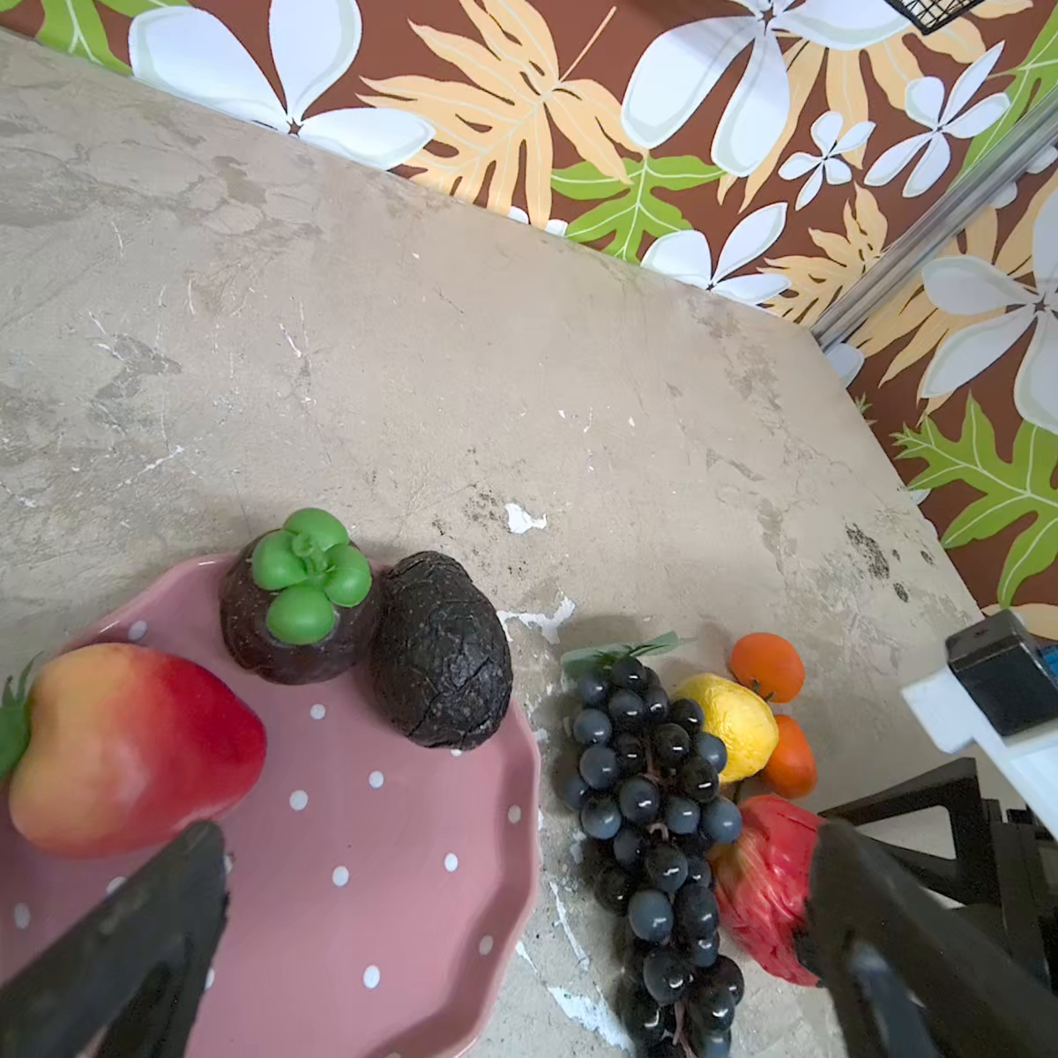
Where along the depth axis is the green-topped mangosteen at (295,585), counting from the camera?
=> about 213 mm
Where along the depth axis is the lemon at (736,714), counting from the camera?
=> about 308 mm
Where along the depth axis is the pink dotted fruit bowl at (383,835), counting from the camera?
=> about 239 mm
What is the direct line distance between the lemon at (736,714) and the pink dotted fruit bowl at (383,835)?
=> about 183 mm
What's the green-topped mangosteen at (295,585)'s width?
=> about 60 mm
